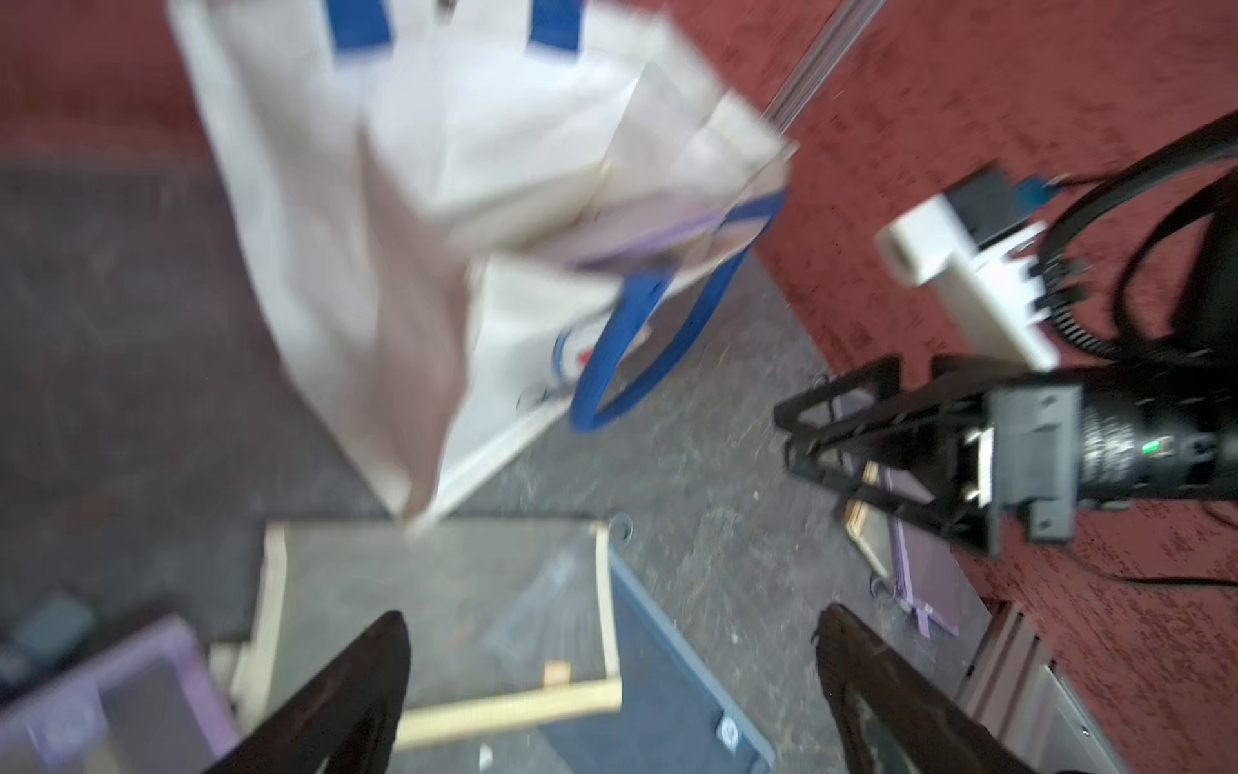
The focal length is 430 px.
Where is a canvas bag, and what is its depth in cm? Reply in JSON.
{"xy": [419, 133], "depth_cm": 28.6}
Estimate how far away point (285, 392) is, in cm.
31.0
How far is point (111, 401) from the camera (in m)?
0.265
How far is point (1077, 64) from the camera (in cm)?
45.4
